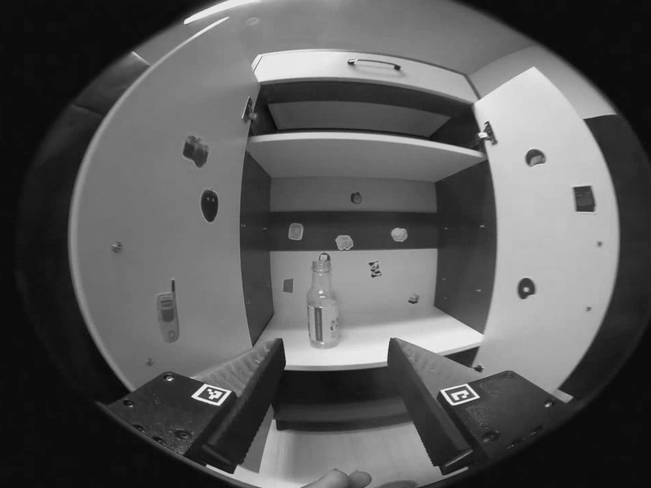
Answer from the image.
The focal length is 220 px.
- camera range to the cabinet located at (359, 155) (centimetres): 40
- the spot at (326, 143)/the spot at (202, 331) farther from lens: spot at (326, 143)
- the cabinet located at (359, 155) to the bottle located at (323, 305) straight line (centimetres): 34
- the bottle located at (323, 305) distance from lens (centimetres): 38
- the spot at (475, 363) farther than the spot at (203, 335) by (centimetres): 12
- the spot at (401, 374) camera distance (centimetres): 10
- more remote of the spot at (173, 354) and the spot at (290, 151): spot at (290, 151)
